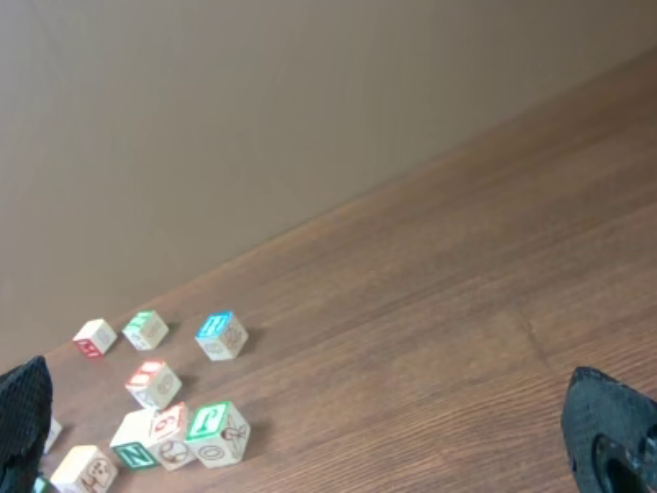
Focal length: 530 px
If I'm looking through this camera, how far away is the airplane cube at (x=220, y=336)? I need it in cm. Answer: about 47 cm
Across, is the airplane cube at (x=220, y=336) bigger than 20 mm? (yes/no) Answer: yes
